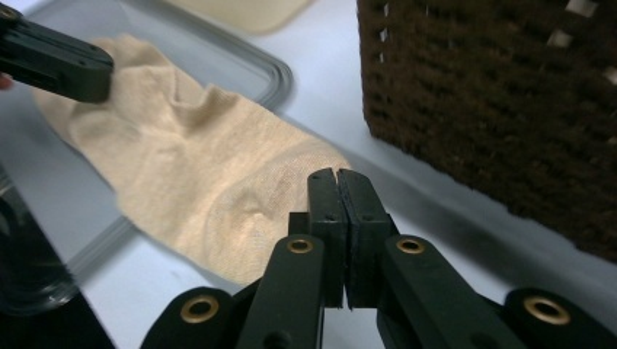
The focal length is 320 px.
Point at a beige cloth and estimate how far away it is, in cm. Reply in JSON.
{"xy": [204, 163], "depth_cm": 14.7}
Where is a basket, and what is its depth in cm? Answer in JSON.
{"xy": [489, 71], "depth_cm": 10.4}
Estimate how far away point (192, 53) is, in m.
0.241
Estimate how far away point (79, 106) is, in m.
0.180
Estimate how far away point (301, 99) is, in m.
0.199
